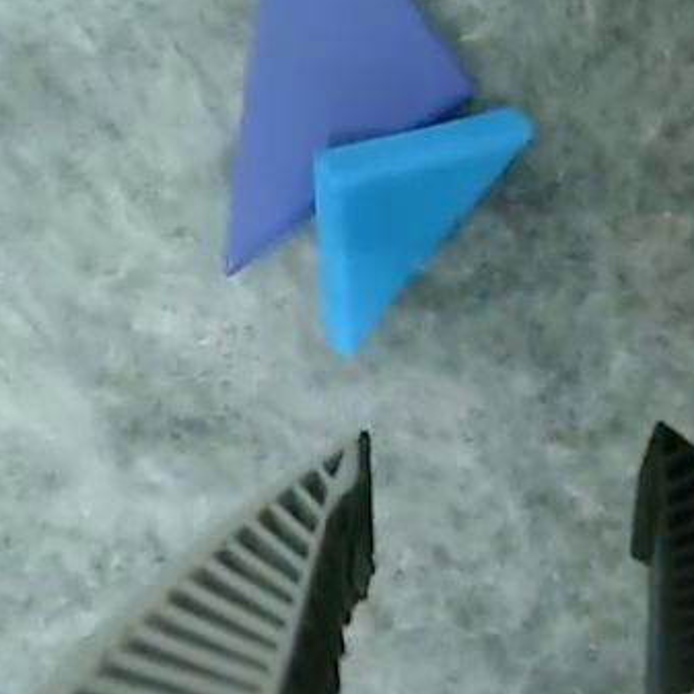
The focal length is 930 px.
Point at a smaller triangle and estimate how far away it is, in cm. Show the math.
Location: (396, 192)
Opposite edges: (331, 149), (442, 241)
Span in the image = √((442 − 331)² + (241 − 149)²) = 144 px
Physical span ≈ 2.3 cm
Depth = focal length × physical span / span in the image = 930 × 2.3 / 144 = 14.9 cm
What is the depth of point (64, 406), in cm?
15.9
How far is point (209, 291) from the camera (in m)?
0.156
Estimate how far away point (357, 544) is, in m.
0.116
